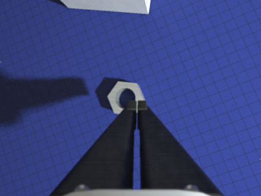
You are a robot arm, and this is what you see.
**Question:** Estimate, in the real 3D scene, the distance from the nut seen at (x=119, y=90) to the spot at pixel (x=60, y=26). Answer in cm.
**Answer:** 10.7

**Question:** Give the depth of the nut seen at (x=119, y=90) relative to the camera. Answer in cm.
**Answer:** 21.8

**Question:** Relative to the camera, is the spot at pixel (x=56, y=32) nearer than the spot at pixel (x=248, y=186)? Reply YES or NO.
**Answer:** NO

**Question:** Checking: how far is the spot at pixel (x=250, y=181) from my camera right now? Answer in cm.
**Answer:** 20.5

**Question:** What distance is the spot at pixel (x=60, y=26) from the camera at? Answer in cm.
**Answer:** 24.9

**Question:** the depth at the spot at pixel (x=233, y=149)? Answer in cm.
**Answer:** 20.9

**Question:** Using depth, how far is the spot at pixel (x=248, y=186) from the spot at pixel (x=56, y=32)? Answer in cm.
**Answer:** 25.9

